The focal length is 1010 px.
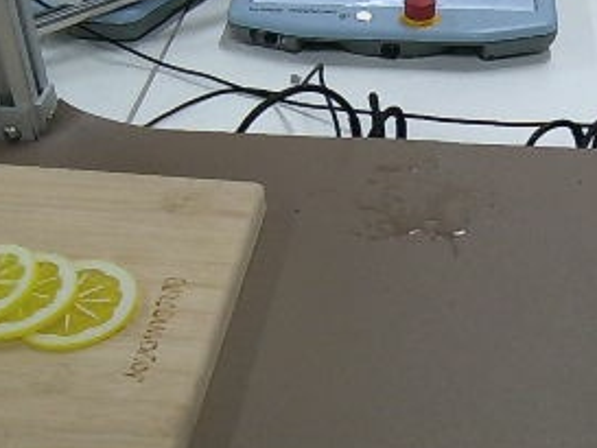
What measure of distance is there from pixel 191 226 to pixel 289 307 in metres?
0.069

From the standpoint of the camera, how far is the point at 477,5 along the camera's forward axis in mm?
934

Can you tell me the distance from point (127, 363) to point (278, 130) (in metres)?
0.409

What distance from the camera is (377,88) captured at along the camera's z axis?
0.879 metres

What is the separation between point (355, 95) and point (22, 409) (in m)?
0.504

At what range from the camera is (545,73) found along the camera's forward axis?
2.921 feet

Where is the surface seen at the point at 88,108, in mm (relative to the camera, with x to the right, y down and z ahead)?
(-169, -93, 871)

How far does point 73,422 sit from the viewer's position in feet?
1.399

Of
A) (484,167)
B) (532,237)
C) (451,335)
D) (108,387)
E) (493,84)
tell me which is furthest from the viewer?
(493,84)

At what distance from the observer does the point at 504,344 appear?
0.472 metres

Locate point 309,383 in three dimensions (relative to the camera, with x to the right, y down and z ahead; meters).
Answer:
(0.005, 0.073, 0.460)

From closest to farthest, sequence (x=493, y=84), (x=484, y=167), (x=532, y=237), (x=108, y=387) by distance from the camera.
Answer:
(x=108, y=387), (x=532, y=237), (x=484, y=167), (x=493, y=84)

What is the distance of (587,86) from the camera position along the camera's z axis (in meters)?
0.870

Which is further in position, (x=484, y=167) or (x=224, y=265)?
(x=484, y=167)

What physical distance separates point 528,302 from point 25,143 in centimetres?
30.7

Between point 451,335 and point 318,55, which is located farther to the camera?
point 318,55

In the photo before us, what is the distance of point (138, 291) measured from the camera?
1.607 ft

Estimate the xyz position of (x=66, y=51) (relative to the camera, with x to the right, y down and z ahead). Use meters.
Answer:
(-0.200, -0.150, 0.945)

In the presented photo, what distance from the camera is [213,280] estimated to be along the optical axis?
496 mm

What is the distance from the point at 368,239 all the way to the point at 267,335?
89 millimetres

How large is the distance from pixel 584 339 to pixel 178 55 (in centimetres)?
56.3

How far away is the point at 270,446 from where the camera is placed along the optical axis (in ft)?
1.412

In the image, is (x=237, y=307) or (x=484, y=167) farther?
(x=484, y=167)
